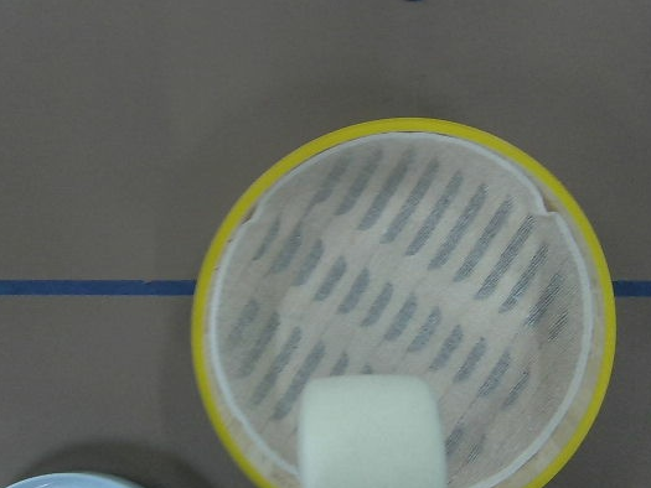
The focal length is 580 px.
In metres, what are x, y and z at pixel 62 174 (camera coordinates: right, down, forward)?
(-0.171, -0.046, 0.374)

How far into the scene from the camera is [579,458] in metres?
0.362

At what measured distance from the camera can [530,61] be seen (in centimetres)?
34.9

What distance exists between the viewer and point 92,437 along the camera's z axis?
0.384 meters

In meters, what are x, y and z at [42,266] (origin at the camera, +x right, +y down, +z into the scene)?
(-0.186, 0.015, 0.380)

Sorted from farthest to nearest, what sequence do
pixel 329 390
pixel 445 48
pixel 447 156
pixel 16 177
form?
pixel 16 177
pixel 445 48
pixel 447 156
pixel 329 390

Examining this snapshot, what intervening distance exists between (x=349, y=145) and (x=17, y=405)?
0.924 ft

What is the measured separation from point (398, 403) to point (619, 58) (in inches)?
11.19

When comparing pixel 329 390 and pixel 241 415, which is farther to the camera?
pixel 241 415

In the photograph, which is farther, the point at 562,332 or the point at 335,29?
the point at 335,29

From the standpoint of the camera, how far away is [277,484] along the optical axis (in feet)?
1.056

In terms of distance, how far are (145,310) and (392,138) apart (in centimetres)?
19.4

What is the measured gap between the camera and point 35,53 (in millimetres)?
371

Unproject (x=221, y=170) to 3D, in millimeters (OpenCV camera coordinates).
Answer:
(-66, -47, 366)

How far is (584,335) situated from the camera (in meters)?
0.319

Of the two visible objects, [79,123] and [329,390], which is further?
[79,123]

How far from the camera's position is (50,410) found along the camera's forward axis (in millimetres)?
386

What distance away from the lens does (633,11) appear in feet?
1.125

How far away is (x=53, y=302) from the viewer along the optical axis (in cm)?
38.1

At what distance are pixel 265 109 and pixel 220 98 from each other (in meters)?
0.030

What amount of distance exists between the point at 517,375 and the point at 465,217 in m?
0.098

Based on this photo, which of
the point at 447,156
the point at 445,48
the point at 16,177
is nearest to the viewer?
the point at 447,156

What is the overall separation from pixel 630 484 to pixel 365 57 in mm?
316
